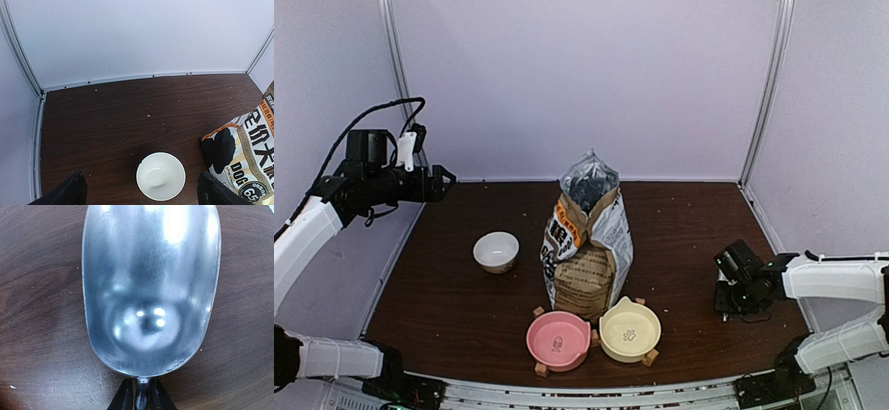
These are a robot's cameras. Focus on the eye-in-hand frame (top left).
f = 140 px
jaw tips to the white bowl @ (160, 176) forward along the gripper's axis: 18 centimeters
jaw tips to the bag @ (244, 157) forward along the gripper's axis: 10 centimeters
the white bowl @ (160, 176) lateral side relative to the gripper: right
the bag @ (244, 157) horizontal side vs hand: right
